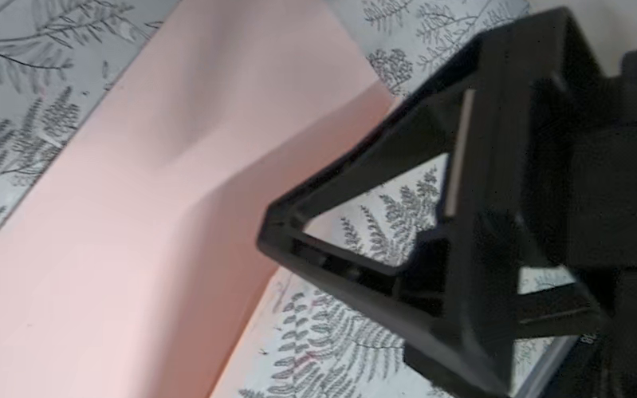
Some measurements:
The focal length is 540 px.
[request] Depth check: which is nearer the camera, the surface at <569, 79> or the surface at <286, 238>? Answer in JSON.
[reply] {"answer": "surface at <569, 79>"}
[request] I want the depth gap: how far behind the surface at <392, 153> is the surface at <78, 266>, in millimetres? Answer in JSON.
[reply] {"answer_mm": 23}
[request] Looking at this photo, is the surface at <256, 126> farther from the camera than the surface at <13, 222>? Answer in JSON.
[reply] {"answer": true}
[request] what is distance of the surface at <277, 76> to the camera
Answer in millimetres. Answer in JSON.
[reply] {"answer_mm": 219}
